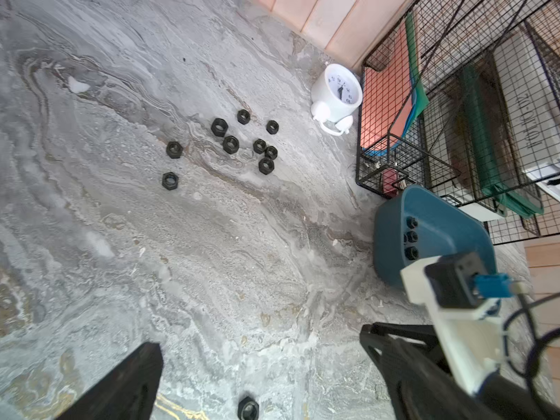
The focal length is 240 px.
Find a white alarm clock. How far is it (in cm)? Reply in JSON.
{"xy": [335, 89], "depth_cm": 42.1}
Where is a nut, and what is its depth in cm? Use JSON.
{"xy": [218, 127], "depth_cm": 33.2}
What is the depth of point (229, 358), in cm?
26.1
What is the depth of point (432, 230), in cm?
46.5
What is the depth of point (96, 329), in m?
0.221
